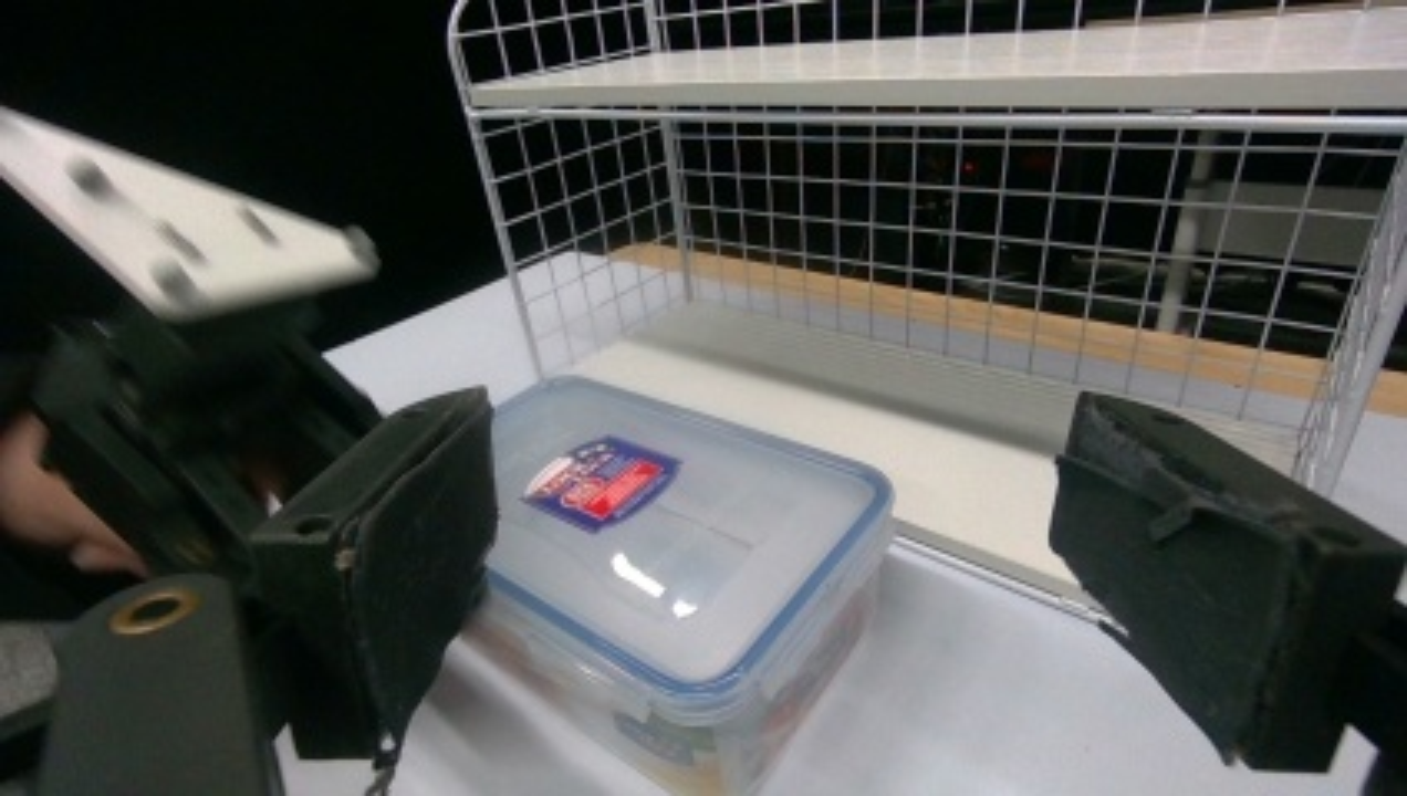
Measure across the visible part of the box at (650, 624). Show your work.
True size: about 12.9 cm
Edges: (613, 747), (713, 421)
Apparent size = sqrt((713 - 613)^2 + (747 - 421)^2) = 341 px
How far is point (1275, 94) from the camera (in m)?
0.194
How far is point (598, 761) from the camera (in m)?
0.254
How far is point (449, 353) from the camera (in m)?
0.576
